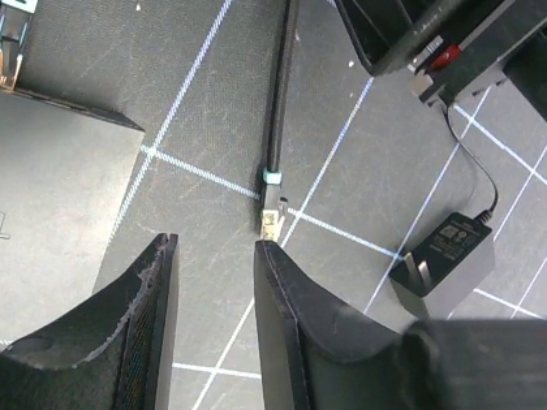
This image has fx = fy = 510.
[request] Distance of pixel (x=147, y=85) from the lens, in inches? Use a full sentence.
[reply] From the viewpoint of this photo, pixel (x=147, y=85) is 8.7 inches away.
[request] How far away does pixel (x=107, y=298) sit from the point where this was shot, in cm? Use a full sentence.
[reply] The camera is separated from pixel (x=107, y=298) by 9.3 centimetres.
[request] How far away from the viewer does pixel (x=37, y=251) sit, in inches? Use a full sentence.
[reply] The distance from the camera to pixel (x=37, y=251) is 7.7 inches.
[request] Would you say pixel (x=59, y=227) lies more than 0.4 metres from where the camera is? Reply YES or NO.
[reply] NO.
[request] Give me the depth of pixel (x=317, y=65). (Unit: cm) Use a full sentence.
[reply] Relative to the camera, pixel (x=317, y=65) sits at a depth of 27.2 centimetres.
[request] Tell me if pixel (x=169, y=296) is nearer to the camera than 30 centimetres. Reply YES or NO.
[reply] YES.
